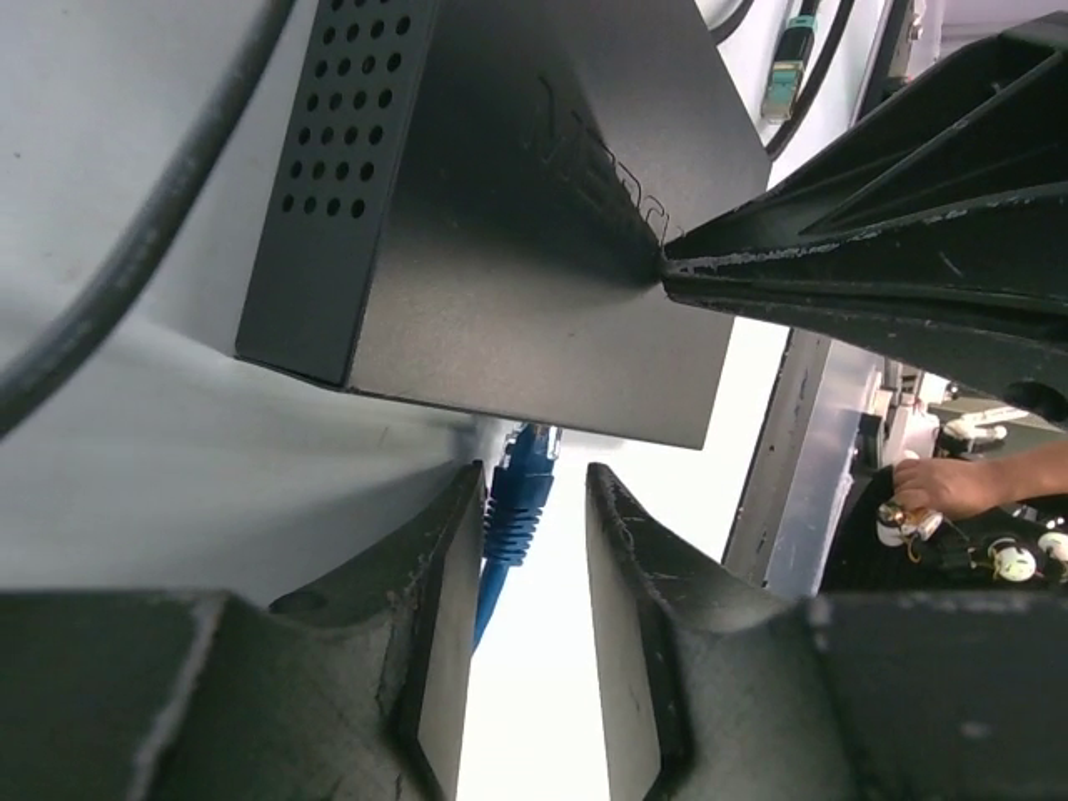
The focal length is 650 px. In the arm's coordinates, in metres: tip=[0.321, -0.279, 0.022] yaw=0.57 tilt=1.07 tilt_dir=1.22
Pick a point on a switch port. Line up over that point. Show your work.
Switch port: pixel (538, 411)
Going straight down, the gripper lands at: (531, 483)
Gap right in the image ≈ -0.012 m
Gap up in the image ≈ 0.023 m
Image right, in the arm's axes = (cos(yaw), sin(yaw)) = (cos(0.57), sin(0.57)) = (0.842, 0.540)
Image up, in the arm's axes = (-sin(yaw), cos(yaw)) = (-0.540, 0.842)
Move = gap right × image right + gap up × image up = -0.012 × (0.842, 0.540) + 0.023 × (-0.540, 0.842) = (-0.023, 0.013) m
Target = tip + move = (0.321, -0.279) + (-0.023, 0.013) = (0.298, -0.266) m
Distance to move = √((-0.023)² + 0.013²) = 0.026 m
Lined up before the move (within 0.02 m)? 0.026 ≥ 0.02, so no
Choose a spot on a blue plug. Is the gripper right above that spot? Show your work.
Blue plug: pixel (516, 503)
Going straight down, the gripper lands at: (531, 483)
Gap right in the image ≈ -0.004 m
Gap up in the image ≈ -0.003 m
Image right, in the arm's axes = (cos(yaw), sin(yaw)) = (cos(0.57), sin(0.57)) = (0.842, 0.540)
Image up, in the arm's axes = (-sin(yaw), cos(yaw)) = (-0.540, 0.842)
Move = gap right × image right + gap up × image up = -0.004 × (0.842, 0.540) + (-0.003) × (-0.540, 0.842) = (-0.002, -0.005) m
Target = tip + move = (0.321, -0.279) + (-0.002, -0.005) = (0.319, -0.284) m
Distance to move = √((-0.002)² + (-0.005)²) = 0.005 m
Lined up (within 0.02 m)? 0.005 < 0.02, so yes
